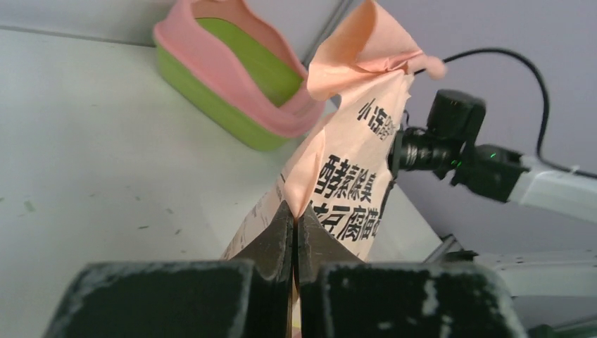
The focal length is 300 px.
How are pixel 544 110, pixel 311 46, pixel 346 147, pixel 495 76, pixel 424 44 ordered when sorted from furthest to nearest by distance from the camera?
pixel 311 46
pixel 424 44
pixel 495 76
pixel 544 110
pixel 346 147

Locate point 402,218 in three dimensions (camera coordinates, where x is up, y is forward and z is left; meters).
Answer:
(-0.124, 0.772, -0.262)

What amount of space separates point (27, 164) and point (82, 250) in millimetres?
142

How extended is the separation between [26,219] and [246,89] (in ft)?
1.18

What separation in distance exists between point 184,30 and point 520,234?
34.31 inches

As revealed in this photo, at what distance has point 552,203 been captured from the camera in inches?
15.90

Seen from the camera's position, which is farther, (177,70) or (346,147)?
(177,70)

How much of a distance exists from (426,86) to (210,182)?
62.9cm

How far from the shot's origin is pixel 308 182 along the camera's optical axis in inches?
4.70

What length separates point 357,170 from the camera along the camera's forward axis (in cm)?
15.6

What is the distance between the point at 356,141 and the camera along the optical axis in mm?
143

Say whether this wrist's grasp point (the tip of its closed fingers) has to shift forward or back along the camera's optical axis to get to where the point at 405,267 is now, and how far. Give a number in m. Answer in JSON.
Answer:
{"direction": "back", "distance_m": 0.116}

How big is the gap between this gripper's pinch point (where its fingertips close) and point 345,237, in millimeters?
45

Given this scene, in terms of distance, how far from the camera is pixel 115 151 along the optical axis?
18.45 inches

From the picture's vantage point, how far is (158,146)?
515 millimetres

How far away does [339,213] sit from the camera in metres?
0.16

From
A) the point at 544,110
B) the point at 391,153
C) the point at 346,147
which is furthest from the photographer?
the point at 544,110

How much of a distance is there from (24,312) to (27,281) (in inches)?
1.26

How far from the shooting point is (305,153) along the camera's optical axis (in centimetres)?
11.8

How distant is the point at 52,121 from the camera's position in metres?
0.44

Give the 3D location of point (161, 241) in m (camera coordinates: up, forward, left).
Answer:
(-0.100, 0.422, 0.194)

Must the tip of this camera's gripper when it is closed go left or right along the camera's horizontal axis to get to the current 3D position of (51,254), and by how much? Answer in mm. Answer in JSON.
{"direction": "left", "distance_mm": 287}

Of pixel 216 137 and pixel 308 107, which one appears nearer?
pixel 216 137

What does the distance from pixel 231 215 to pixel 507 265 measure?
459 mm

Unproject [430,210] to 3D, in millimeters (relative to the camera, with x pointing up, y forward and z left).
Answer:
(-118, 875, -379)

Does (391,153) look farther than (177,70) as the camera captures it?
No

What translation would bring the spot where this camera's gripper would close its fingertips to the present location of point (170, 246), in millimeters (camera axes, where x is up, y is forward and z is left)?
(-90, 275, 181)
